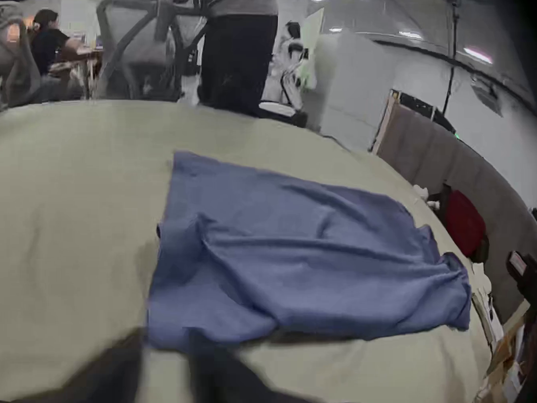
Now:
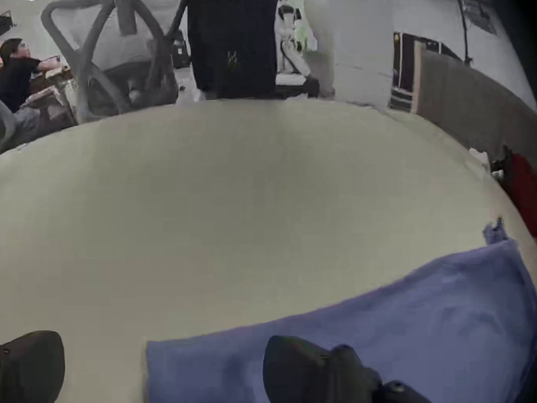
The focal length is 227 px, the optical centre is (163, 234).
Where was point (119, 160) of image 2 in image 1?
[137, 124]
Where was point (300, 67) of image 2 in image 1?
[294, 100]
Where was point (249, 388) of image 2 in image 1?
[202, 197]
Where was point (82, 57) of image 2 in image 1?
[116, 47]
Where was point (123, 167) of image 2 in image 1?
[140, 128]
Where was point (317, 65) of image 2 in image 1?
[311, 103]
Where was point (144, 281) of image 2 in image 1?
[155, 166]
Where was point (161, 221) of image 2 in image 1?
[164, 151]
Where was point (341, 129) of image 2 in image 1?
[290, 141]
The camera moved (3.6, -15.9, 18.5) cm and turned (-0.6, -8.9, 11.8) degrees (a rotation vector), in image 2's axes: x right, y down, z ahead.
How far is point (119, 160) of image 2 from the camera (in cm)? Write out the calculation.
Match in image 1: (137, 124)
Lens distortion: too large to triangulate
Depth ≈ 38.5 cm
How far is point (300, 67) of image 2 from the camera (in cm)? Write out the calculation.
Match in image 1: (294, 100)
Lens distortion: too large to triangulate
Depth ≈ 186.3 cm
